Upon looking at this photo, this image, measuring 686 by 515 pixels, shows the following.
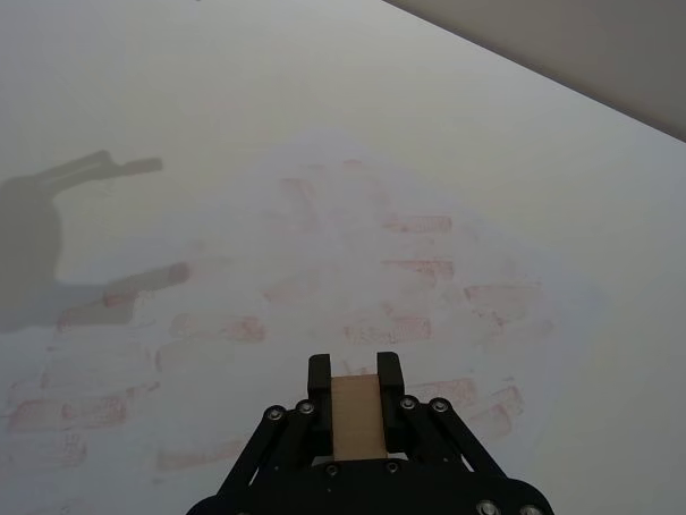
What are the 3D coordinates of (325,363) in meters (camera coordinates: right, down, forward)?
(-0.006, 0.040, 0.170)

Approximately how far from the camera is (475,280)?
0.239 m

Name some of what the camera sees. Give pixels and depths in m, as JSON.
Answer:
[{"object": "stamp", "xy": [356, 422], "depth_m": 0.153}]

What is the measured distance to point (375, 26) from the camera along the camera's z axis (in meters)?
0.390

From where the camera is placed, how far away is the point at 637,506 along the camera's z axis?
18.1cm

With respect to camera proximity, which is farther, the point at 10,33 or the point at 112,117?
the point at 10,33

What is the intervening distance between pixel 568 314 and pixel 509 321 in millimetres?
34

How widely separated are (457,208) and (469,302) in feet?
0.217

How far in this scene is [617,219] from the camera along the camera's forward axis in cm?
28.0

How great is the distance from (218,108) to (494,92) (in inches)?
8.33

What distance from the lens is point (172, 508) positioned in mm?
160

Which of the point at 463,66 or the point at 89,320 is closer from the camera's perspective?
the point at 89,320

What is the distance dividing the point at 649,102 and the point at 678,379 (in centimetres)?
24.3

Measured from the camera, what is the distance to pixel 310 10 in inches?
15.54

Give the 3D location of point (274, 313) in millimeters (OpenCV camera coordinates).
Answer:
(-32, 27, 212)

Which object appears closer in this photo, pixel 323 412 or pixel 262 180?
pixel 323 412

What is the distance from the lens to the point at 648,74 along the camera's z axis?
0.343m

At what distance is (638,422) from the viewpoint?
20.2 centimetres
